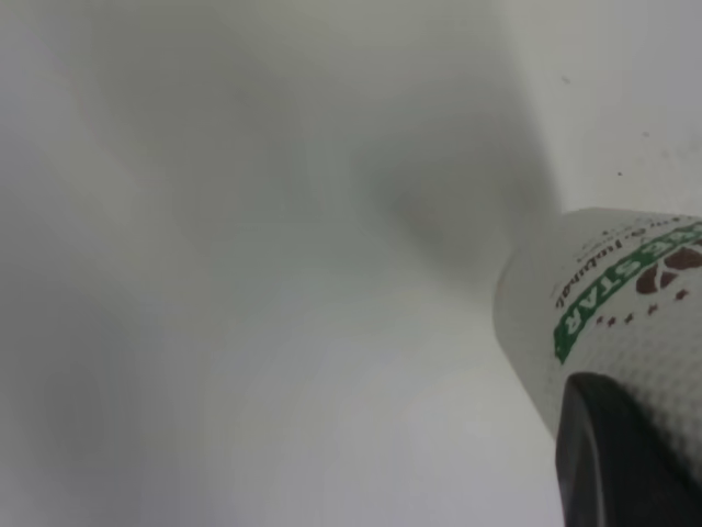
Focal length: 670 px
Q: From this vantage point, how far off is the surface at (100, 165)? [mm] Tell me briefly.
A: 236 mm from the camera.
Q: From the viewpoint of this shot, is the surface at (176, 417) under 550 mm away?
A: Yep
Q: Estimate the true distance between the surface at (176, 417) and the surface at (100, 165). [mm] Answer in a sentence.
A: The distance is about 99 mm.
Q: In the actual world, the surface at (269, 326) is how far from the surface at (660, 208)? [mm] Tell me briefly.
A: Estimated: 163 mm.
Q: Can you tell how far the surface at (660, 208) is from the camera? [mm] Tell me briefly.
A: Close to 271 mm.
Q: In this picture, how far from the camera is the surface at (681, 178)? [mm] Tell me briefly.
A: Approximately 270 mm.
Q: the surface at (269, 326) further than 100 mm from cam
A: Yep
